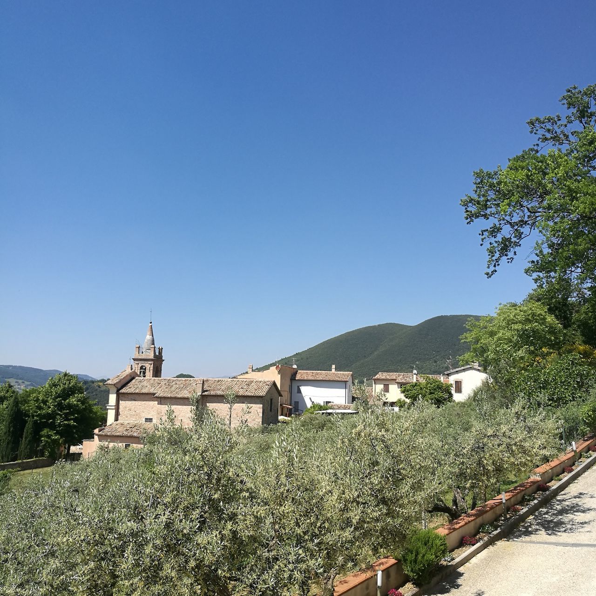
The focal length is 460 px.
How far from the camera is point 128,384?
47.6 meters

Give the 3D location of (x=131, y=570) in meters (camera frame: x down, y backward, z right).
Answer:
(3.30, -5.56, -2.02)

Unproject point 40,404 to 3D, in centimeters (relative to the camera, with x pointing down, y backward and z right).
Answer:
(1123, -4838, -2715)

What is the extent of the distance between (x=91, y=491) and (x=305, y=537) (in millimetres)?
4005

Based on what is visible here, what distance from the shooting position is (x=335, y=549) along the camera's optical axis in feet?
23.3

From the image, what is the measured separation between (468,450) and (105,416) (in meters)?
58.6

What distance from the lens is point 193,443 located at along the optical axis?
656cm

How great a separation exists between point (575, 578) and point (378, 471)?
613 centimetres

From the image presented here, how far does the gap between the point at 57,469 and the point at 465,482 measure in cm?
1293

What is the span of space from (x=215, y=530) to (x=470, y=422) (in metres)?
16.0

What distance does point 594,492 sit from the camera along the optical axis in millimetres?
16844

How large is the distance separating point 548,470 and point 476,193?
1219 centimetres

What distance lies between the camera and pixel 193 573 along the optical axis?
19.2 ft

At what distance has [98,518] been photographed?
5.95m

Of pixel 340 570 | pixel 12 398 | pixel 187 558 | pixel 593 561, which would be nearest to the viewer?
pixel 187 558

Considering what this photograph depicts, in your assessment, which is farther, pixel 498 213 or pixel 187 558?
pixel 498 213

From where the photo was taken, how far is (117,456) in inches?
699

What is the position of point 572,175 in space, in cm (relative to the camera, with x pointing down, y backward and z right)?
(-496, -1853, 1110)

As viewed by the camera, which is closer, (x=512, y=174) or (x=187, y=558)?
(x=187, y=558)

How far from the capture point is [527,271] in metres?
20.9

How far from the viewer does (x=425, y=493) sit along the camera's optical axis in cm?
964

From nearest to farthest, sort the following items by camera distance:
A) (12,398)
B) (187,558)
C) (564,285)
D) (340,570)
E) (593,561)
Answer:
1. (187,558)
2. (340,570)
3. (593,561)
4. (564,285)
5. (12,398)

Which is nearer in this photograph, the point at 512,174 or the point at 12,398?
the point at 512,174
